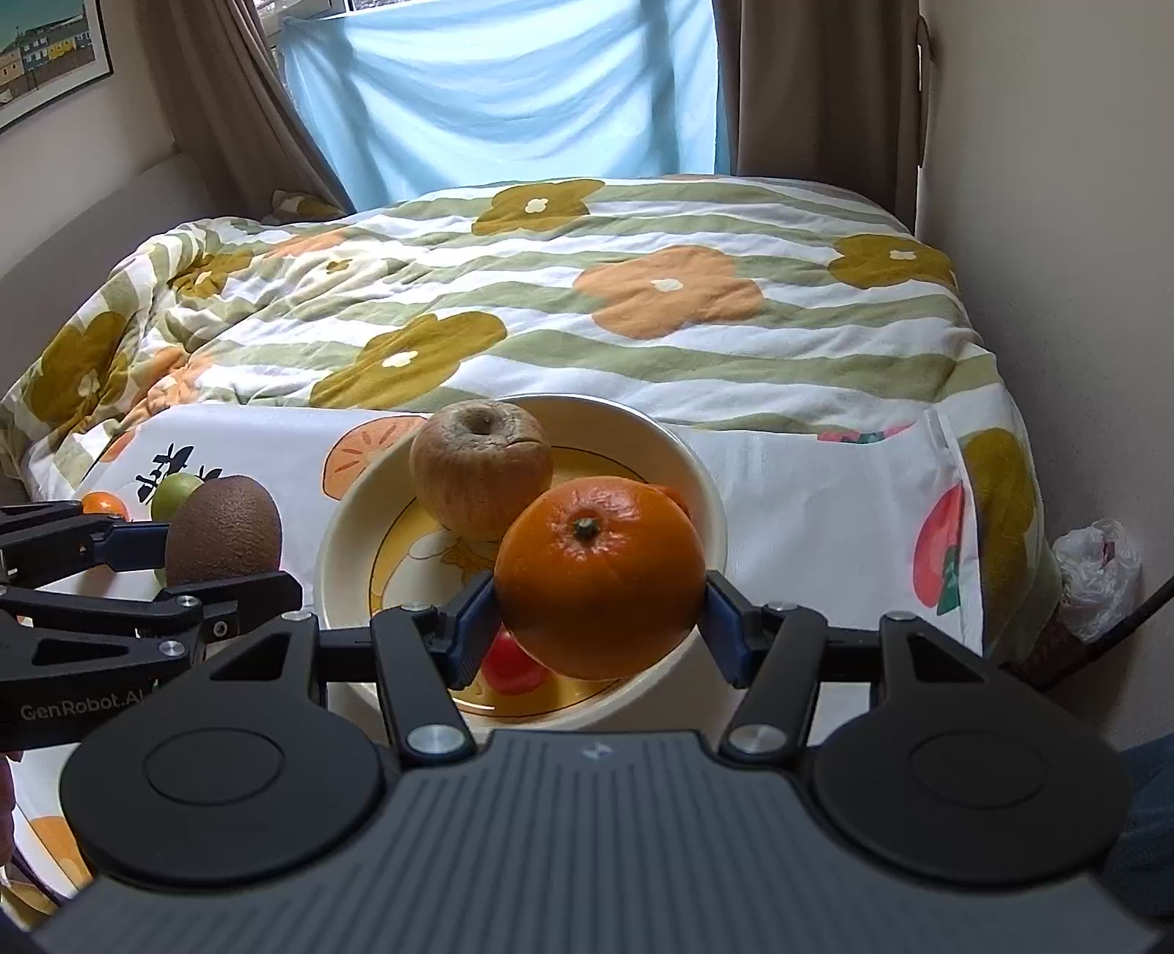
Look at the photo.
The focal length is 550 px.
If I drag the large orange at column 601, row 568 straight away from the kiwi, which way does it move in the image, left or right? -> right
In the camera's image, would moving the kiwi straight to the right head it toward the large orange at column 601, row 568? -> yes
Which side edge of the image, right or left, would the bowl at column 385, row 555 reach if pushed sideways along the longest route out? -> right
